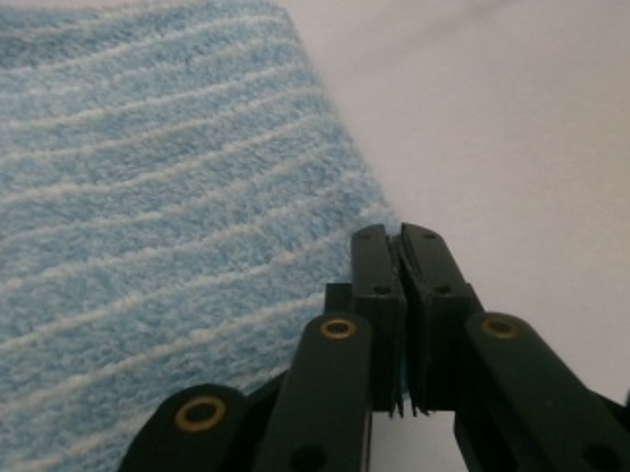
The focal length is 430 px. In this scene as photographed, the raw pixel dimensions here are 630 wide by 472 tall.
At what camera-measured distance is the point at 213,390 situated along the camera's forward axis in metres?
0.064

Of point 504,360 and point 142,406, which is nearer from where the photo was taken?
point 504,360

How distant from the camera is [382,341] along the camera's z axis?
7.6 cm

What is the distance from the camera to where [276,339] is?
0.109 m

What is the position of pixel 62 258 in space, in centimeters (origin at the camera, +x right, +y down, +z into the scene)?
(-6.7, 0.6, 11.8)

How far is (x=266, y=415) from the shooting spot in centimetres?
6.6

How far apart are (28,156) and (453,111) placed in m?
0.153

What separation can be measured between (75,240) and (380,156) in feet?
0.340

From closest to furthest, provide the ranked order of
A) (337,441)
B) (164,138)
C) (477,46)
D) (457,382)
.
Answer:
(337,441)
(457,382)
(164,138)
(477,46)

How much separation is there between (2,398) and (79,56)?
0.128 m

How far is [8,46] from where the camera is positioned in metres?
0.164

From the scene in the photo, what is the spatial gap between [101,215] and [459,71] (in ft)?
0.500

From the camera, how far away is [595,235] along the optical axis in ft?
0.489

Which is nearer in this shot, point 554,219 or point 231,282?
point 231,282

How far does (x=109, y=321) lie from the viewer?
0.352 ft

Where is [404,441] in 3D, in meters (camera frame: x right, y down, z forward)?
(0.025, 0.057, 0.116)

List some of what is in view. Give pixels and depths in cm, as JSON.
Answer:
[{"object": "towel", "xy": [130, 197], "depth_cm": 13.5}]

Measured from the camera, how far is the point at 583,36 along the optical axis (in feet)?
0.651
